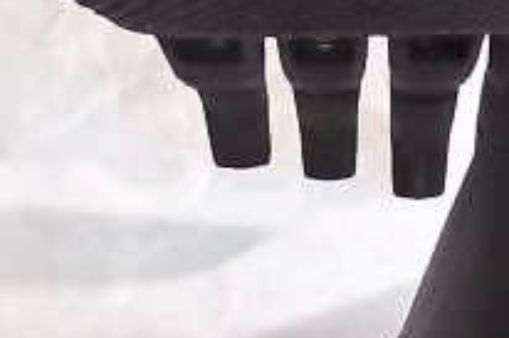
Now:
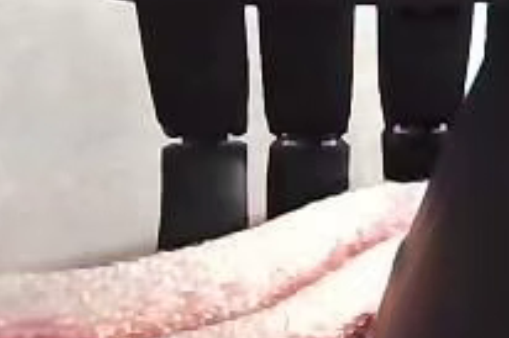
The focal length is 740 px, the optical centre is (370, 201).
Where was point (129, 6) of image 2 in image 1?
moved
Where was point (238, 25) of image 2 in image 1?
on the gripper
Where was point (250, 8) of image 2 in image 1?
on the gripper
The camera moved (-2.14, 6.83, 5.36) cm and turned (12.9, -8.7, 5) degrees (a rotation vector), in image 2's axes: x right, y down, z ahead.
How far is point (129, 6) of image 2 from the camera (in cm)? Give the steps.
Match in image 1: it moved, so can't triangulate
Depth ≈ 5.2 cm
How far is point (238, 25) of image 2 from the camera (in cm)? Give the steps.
Match in image 1: it moves with the camera, so can't triangulate
Depth ≈ 6.0 cm
